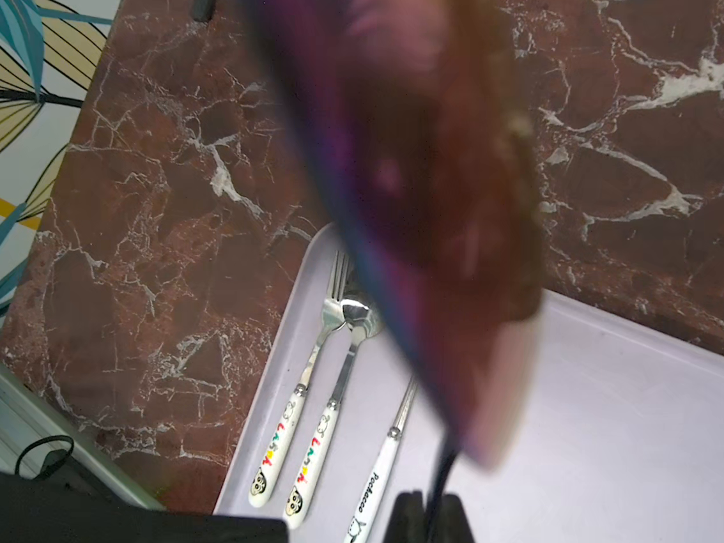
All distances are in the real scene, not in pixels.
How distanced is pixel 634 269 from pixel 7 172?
0.627m

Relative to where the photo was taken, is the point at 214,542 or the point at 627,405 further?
the point at 627,405

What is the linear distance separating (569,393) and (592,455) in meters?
0.034

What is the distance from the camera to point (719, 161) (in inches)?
8.47

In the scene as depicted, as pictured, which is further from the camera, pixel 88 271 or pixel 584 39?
pixel 88 271

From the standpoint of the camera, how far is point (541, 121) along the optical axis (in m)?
0.267

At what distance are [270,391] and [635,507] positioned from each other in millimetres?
249

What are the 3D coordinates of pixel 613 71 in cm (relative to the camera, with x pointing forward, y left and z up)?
(24.9, -15.9, 11.8)

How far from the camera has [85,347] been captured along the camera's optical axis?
1.488 feet

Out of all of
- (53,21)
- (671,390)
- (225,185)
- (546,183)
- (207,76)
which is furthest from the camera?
(53,21)

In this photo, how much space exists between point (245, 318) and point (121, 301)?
14.6 centimetres

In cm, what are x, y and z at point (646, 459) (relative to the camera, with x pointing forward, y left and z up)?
(21.4, -15.6, -9.6)

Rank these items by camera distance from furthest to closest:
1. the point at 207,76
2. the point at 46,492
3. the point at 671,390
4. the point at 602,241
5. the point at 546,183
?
the point at 207,76 > the point at 546,183 > the point at 602,241 > the point at 671,390 > the point at 46,492

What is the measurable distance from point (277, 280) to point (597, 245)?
0.778 feet

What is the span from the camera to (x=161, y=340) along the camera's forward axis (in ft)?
1.336

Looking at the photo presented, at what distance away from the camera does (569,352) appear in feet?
0.787

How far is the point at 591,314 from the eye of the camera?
0.235m

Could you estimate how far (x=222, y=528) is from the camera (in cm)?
11.1

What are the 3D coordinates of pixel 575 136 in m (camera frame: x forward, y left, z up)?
(0.255, -0.136, 0.080)

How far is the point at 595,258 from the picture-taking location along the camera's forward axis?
241 millimetres

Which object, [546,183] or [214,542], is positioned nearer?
[214,542]

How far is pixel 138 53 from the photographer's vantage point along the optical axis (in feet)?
1.559

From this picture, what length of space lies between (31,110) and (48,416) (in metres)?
0.307
